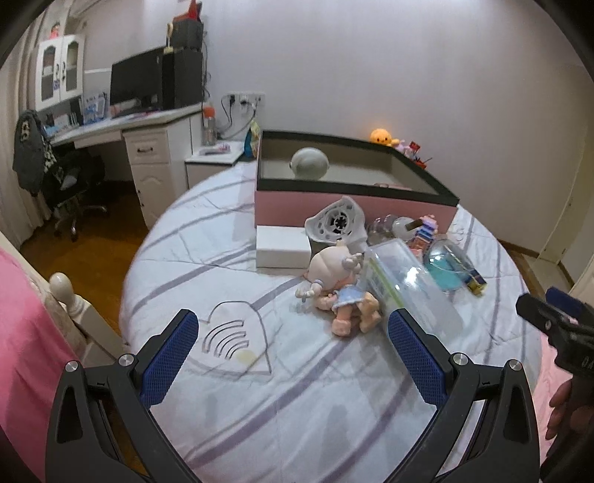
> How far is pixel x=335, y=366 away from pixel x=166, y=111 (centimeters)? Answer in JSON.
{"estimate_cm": 136.7}
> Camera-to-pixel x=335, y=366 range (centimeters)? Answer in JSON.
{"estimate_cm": 13.9}
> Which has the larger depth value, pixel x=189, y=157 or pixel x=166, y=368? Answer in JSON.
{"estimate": "pixel x=189, y=157"}
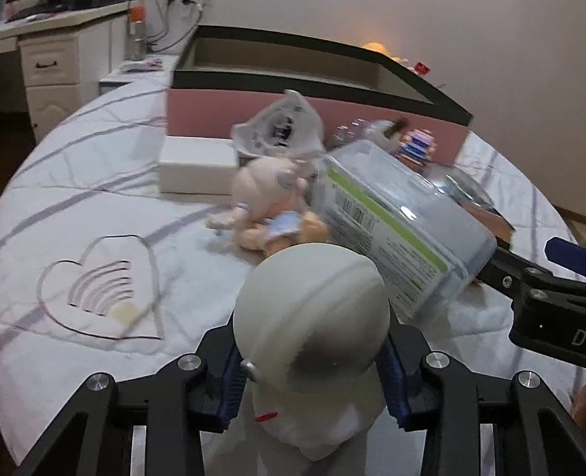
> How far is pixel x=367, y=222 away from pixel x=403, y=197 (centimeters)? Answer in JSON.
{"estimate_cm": 2.0}
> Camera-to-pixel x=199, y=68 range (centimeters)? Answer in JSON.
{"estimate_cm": 36.2}
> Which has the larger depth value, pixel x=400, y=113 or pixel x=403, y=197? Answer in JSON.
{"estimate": "pixel x=400, y=113"}
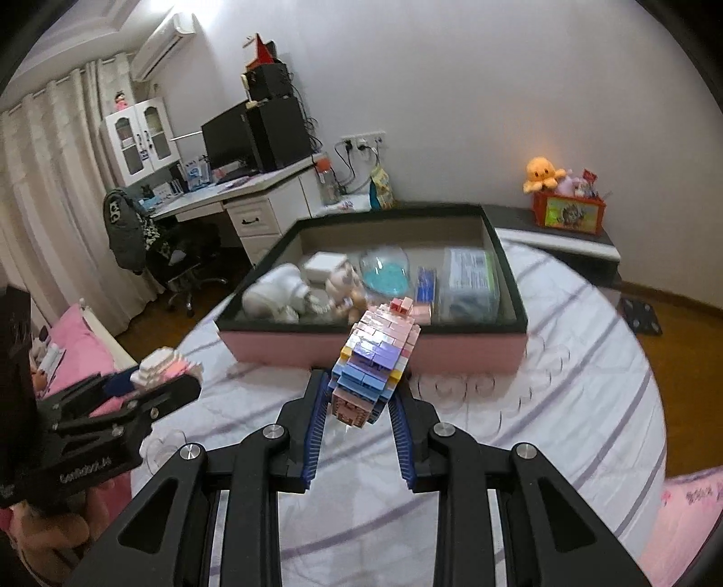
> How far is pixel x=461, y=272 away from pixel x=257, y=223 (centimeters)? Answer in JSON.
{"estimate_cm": 117.3}
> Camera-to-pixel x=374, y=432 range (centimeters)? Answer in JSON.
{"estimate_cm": 19.8}
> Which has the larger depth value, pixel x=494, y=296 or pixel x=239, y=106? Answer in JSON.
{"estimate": "pixel x=239, y=106"}
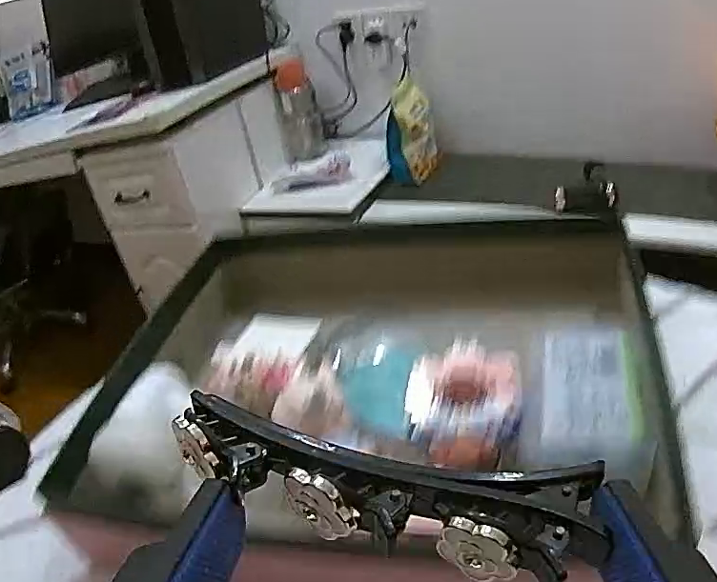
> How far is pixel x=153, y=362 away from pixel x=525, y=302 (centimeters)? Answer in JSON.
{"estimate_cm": 23.5}
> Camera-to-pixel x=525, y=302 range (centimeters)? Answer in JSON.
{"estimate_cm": 36.8}
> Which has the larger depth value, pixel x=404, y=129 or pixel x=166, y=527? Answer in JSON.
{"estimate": "pixel x=404, y=129"}
